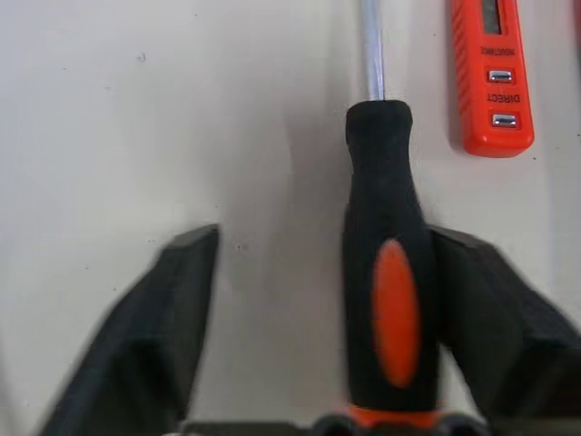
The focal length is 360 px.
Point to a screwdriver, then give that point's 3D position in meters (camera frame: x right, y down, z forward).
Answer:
(387, 273), at (0.022, 0.013, 0.083)

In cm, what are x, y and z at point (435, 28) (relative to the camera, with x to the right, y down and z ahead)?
(4.6, -6.0, 11.2)

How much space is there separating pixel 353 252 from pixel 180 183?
5.6cm

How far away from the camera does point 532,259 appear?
100 mm

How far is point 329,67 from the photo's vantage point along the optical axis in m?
0.113

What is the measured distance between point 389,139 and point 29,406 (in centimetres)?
11.9

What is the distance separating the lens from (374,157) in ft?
0.297

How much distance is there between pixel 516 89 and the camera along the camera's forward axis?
99mm

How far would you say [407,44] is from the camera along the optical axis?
0.112 metres

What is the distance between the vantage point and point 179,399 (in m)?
0.068

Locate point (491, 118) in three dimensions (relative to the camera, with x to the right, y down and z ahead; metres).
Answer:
(0.055, -0.028, 0.098)

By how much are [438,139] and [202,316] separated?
82 millimetres

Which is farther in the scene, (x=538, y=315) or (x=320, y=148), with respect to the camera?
(x=320, y=148)

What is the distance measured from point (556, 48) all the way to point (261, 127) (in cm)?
9.4

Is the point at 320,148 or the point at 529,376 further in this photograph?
the point at 320,148

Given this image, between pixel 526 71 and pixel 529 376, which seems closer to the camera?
pixel 529 376

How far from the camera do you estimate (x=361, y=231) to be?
0.088 meters

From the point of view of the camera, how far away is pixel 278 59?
11.5 cm
